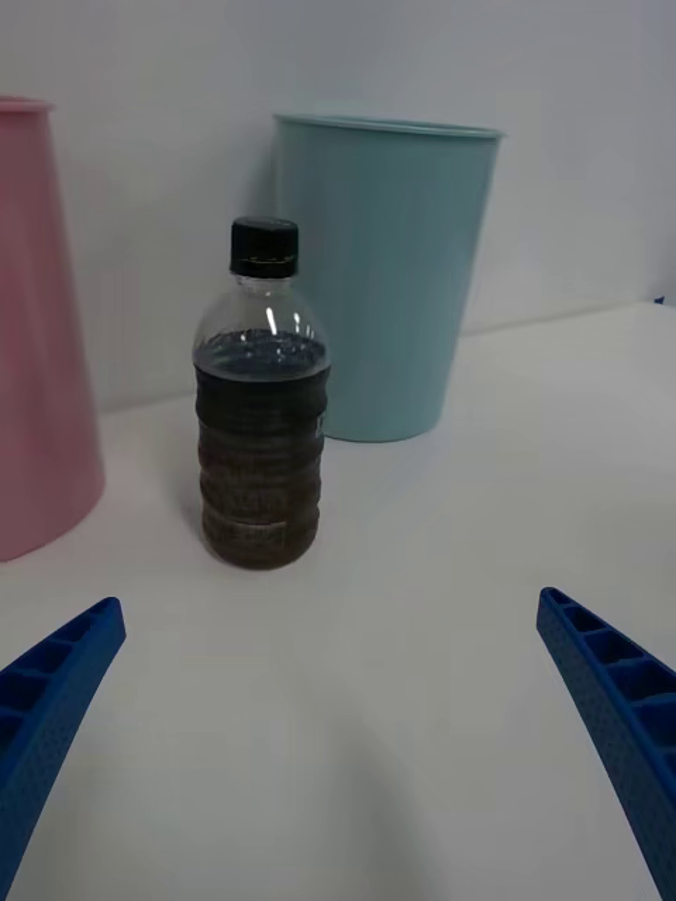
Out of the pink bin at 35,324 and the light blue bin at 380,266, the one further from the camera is the light blue bin.
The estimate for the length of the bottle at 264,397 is 0.18 m.
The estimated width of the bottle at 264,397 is 0.06 m.
